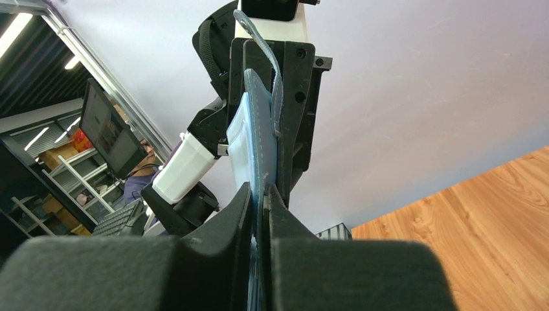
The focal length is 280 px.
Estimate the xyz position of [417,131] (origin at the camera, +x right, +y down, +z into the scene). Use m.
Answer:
(0.351, -0.055, 0.669)

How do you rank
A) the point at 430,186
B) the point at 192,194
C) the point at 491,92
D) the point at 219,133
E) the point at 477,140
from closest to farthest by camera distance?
the point at 219,133
the point at 192,194
the point at 491,92
the point at 477,140
the point at 430,186

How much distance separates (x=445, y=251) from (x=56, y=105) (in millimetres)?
5195

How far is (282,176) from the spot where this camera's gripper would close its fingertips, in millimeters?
20

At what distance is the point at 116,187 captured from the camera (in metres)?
4.052

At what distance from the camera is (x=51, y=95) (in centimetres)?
390.4

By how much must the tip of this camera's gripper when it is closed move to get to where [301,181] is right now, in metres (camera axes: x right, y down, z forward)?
(0.088, 0.056, 0.629)

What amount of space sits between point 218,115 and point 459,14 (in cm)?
56.1

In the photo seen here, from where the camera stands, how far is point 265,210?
0.341ft

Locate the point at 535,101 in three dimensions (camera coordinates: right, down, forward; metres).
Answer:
(0.574, -0.114, 0.601)

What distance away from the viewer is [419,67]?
0.615 m

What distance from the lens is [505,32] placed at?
22.18 inches

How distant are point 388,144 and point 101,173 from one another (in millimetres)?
4394

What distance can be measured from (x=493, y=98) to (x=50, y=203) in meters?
4.949

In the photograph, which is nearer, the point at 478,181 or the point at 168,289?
the point at 168,289

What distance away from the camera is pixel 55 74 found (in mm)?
3505

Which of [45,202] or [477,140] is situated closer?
[477,140]

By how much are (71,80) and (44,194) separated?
1.648 m

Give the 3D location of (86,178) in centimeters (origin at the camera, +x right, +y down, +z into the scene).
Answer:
(-262.6, 34.8, 391.2)

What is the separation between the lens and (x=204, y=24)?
10.60 inches

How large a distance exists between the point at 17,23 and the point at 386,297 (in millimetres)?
3363

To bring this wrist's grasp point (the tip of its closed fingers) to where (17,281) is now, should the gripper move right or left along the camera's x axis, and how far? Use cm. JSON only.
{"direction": "left", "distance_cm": 2.2}

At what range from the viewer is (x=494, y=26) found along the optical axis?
0.563 metres

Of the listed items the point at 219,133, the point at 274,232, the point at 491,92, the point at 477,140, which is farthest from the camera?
the point at 477,140

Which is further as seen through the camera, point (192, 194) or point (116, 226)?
point (116, 226)

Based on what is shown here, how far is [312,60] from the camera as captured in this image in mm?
198

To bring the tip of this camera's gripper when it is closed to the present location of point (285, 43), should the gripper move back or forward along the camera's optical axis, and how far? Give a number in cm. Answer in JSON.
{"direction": "forward", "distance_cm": 4.8}
